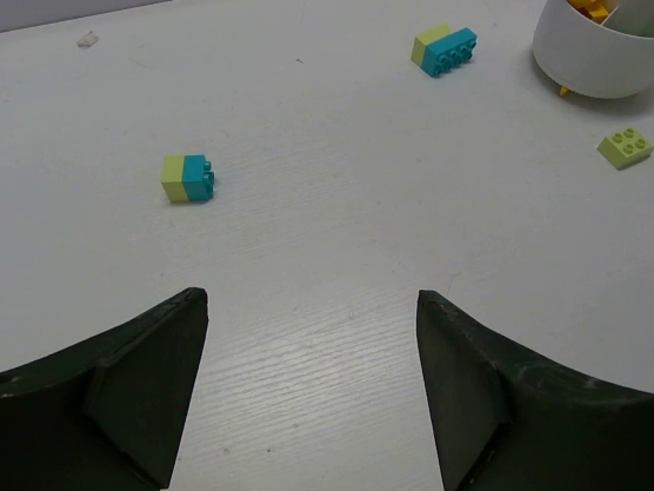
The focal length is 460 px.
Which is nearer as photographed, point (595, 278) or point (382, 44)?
point (595, 278)

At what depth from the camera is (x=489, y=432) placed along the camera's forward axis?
0.264ft

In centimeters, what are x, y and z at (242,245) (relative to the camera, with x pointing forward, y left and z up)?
(43.0, 7.8, 0.0)

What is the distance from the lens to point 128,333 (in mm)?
101

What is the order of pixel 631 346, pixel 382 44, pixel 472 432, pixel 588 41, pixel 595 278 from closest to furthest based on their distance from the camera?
1. pixel 472 432
2. pixel 631 346
3. pixel 595 278
4. pixel 588 41
5. pixel 382 44

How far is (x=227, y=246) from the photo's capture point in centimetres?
42.9

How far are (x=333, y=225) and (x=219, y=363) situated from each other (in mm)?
162

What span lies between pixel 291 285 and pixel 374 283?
7.4 centimetres

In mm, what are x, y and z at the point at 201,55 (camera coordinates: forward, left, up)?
(559, 153, 230)

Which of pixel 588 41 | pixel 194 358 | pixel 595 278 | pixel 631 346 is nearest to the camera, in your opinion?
pixel 194 358

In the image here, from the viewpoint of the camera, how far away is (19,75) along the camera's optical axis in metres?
0.54

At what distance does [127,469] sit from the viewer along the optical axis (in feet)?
0.30

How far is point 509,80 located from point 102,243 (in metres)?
0.48

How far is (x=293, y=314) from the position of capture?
397mm

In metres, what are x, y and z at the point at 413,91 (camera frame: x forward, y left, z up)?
(0.533, -0.100, 0.178)

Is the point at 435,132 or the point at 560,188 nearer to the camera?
the point at 560,188

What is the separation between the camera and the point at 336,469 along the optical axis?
13.29 inches

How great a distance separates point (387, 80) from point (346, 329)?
1.013ft

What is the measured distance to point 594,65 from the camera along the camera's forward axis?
0.48 m

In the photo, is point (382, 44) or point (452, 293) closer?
point (452, 293)

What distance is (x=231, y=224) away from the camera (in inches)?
17.35

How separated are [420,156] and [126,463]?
0.44 m
